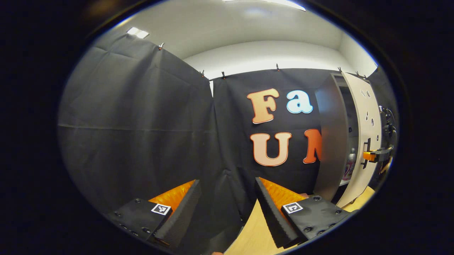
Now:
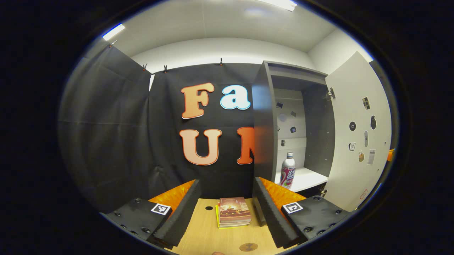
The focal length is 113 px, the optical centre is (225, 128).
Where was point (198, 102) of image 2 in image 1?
[267, 108]
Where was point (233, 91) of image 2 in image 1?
[296, 96]
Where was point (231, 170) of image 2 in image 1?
[298, 170]
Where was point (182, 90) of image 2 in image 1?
[248, 96]
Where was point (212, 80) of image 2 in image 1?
[275, 86]
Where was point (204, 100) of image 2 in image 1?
[272, 105]
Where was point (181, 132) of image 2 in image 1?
[251, 136]
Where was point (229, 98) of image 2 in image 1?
[294, 103]
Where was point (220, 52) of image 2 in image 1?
[271, 58]
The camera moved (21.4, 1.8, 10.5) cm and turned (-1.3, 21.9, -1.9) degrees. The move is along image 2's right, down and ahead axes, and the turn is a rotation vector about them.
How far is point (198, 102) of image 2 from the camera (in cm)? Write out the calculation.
Match in image 1: (267, 108)
Lens distortion: too large to triangulate
Depth by eye ≈ 88.0 cm
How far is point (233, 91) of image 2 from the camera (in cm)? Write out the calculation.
Match in image 1: (296, 96)
Lens distortion: too large to triangulate
Depth by eye ≈ 87.8 cm
